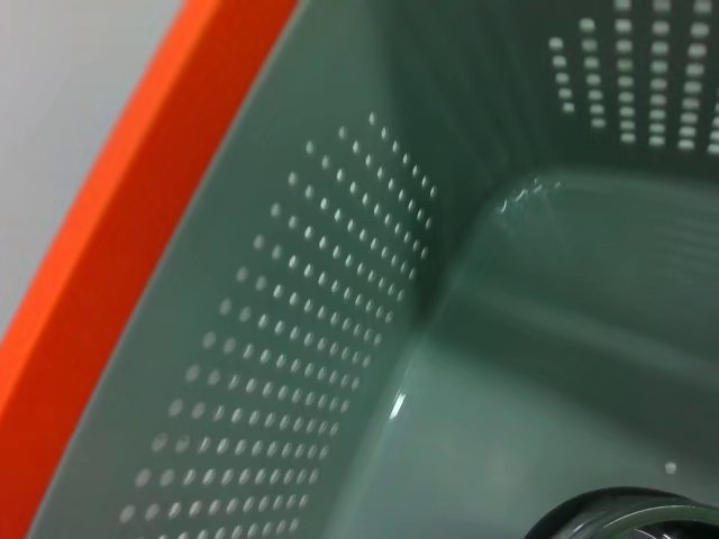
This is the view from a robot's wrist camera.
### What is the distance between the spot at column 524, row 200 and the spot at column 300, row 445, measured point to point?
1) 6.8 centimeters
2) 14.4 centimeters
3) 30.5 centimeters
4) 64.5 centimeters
2

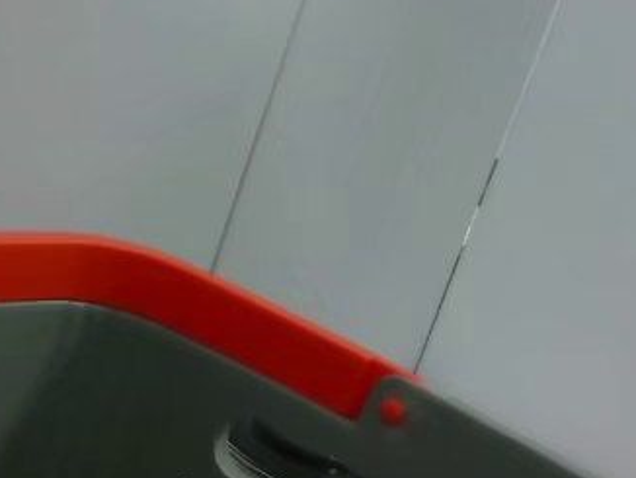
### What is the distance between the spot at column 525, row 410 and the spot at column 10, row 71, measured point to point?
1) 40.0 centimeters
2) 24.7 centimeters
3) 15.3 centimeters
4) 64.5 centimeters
4

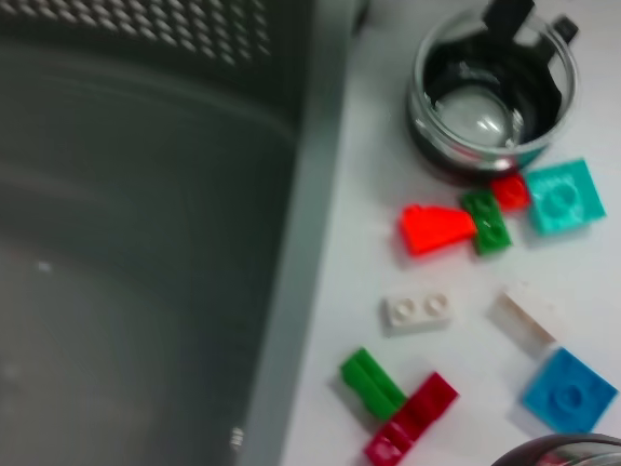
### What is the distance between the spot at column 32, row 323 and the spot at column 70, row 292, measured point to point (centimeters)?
2.3 centimeters.

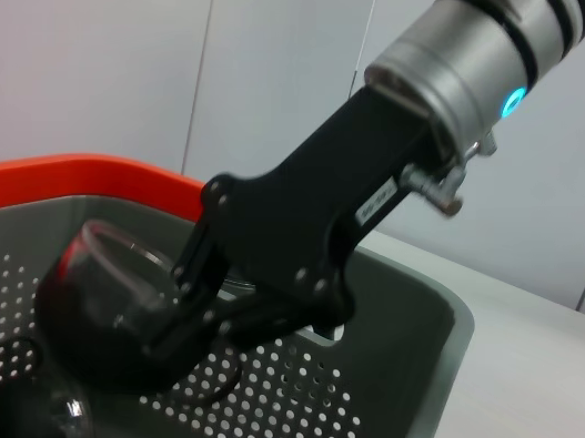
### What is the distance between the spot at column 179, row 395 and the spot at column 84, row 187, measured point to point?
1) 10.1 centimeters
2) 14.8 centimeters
2

